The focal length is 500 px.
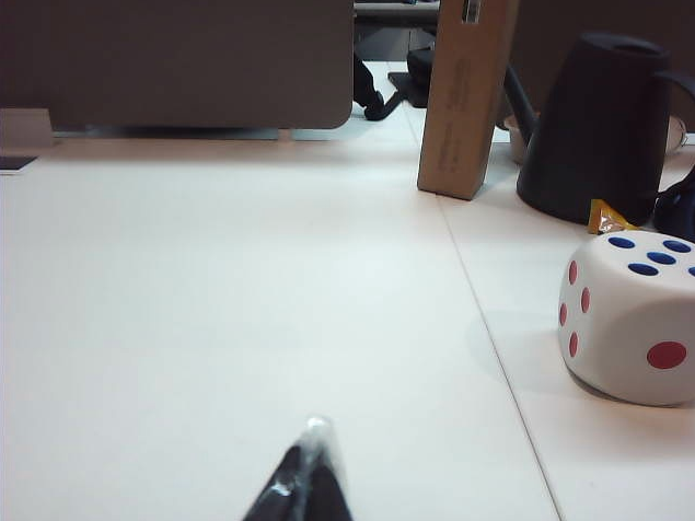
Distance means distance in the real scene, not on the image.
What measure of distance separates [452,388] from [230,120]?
1.787 feet

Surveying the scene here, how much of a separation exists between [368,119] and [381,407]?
0.648m

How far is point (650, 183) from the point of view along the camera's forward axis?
0.491 m

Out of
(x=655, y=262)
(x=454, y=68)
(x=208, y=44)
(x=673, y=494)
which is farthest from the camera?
(x=208, y=44)

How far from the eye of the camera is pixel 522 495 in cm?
24.9

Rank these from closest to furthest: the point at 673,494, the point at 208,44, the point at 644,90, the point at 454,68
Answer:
the point at 673,494 → the point at 644,90 → the point at 454,68 → the point at 208,44

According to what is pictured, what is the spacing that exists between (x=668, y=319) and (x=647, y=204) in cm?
28.2

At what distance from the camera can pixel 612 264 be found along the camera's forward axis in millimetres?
285

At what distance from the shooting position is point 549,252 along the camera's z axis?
466mm

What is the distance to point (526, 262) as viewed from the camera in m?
0.449

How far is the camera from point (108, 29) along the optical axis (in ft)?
2.139

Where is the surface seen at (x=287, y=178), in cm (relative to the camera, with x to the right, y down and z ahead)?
(-7.4, -10.1, 61.4)

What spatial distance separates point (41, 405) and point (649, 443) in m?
0.349

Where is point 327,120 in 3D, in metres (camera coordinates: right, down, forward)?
(-0.028, -0.201, 0.718)

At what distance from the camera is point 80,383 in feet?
1.021

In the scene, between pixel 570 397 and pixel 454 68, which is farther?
pixel 454 68

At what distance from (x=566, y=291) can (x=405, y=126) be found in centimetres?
54.7

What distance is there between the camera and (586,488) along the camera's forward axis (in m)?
0.252

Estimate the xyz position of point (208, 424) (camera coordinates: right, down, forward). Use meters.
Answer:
(-0.079, 0.093, 0.285)

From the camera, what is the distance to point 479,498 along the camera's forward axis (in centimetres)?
24.7

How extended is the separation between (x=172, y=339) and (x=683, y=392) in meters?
0.324

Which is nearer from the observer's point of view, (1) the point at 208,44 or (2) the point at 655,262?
(2) the point at 655,262

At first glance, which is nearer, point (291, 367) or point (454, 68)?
point (291, 367)
